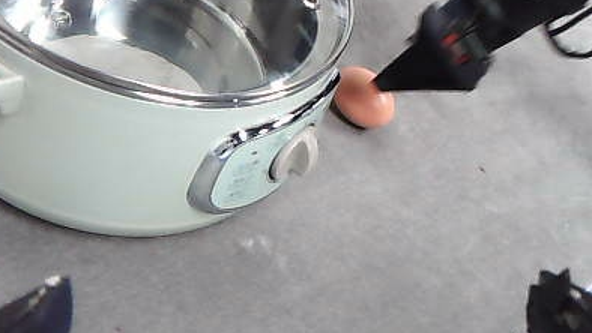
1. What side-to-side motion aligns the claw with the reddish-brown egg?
Right: 5.2 cm
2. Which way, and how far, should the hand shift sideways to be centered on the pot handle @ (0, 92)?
Left: 13.9 cm
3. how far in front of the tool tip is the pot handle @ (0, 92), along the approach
19.1 cm
